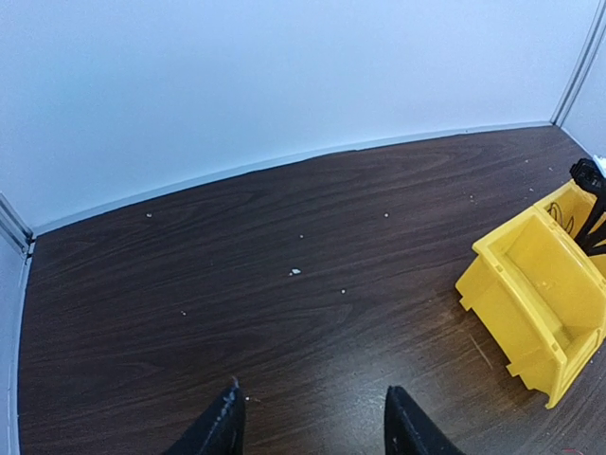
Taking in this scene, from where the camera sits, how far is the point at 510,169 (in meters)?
0.470

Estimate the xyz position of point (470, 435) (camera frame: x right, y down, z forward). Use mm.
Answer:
(148, 185, 232)

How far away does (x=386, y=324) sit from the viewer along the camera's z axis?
0.305 meters

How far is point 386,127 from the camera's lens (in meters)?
0.505

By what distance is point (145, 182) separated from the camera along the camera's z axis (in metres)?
0.423

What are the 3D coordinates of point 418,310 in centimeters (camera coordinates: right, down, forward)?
(11.2, 7.6, 31.4)

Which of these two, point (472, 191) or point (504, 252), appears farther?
point (472, 191)

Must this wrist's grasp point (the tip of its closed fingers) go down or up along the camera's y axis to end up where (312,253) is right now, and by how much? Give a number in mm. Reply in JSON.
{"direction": "up", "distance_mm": 35}

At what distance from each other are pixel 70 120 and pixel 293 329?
1.212 ft

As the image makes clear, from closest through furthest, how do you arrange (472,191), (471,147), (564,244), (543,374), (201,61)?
(543,374) < (564,244) < (201,61) < (472,191) < (471,147)

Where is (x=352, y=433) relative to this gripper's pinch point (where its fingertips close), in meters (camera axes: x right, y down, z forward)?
(0.035, 0.118, 0.147)

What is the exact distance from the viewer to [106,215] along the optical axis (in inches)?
15.26

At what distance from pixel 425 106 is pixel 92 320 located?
58.1cm

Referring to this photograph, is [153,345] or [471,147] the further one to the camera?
[471,147]

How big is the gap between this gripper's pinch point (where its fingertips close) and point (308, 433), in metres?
0.188

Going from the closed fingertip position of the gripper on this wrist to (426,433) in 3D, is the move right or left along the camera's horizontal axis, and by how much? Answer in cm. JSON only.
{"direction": "right", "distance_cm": 2.7}

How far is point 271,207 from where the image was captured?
1.309ft

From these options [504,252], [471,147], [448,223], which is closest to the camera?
[504,252]

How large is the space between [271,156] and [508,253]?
36.4cm

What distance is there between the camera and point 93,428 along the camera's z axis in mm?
222

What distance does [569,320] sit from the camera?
28.1 centimetres

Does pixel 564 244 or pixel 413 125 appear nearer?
pixel 564 244

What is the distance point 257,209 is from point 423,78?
13.18 inches

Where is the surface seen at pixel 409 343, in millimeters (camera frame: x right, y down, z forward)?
(97, 105, 292)

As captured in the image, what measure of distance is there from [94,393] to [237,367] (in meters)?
0.157

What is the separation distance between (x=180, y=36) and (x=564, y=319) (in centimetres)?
55.5

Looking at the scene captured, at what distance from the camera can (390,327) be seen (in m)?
0.304
